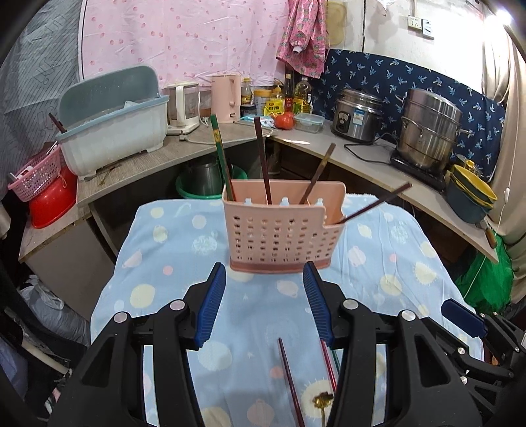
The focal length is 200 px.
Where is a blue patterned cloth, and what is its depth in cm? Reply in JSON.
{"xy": [384, 77], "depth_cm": 80.2}
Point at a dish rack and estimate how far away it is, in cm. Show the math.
Position in the image: (274, 237)
Edges: (226, 226), (344, 226)
Apparent size = 344 - 226 = 118 px
True size ≈ 17.9 cm
Distance = focal length × true size / apparent size = 200 × 17.9 / 118 = 30.3 cm
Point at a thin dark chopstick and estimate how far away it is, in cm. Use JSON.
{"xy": [388, 197], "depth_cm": 22.2}
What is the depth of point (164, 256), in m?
0.352
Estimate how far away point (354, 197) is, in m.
0.572
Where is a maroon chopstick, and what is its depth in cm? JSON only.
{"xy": [282, 349], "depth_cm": 24.0}
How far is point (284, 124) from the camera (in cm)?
92.6
